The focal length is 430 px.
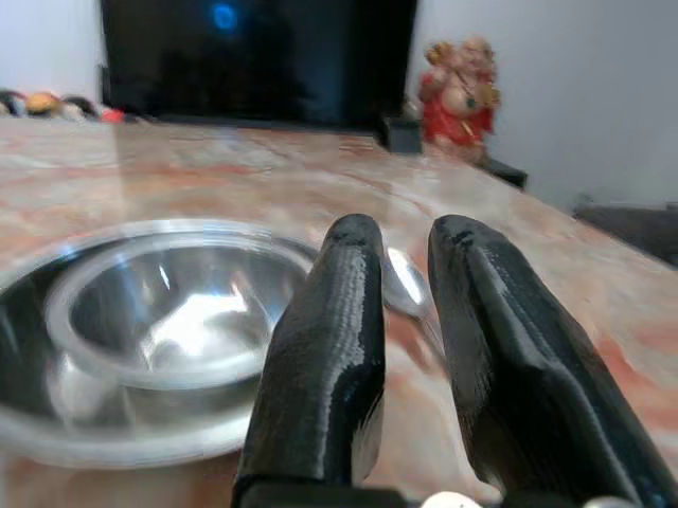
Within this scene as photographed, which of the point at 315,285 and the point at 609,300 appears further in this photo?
the point at 609,300

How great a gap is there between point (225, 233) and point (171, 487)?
13.2cm

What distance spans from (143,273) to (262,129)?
2.556 feet

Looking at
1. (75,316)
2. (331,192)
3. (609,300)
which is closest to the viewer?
(75,316)

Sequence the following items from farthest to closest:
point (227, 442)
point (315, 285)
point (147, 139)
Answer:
point (147, 139)
point (227, 442)
point (315, 285)

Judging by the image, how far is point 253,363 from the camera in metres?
0.17

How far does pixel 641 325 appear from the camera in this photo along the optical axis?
326 mm

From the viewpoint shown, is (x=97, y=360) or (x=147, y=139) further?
(x=147, y=139)

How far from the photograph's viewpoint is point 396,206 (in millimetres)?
514

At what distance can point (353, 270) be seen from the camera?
7.0cm

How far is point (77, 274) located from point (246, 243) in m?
0.08

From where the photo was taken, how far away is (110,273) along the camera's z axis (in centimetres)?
20.1

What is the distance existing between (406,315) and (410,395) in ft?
0.24

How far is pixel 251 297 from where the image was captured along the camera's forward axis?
0.23 m

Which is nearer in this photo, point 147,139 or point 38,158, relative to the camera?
point 38,158

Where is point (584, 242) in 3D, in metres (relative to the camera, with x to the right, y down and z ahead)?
(0.280, -0.008, 0.482)

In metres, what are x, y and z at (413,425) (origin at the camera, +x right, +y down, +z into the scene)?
(0.035, 0.082, 0.198)

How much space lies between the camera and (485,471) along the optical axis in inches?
2.77

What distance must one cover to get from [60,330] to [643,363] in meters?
0.33

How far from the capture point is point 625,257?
455mm

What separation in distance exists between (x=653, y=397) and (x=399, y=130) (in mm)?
695

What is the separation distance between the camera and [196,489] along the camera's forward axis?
151mm

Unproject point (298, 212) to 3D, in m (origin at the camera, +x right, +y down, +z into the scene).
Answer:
(-0.042, -0.040, 0.453)
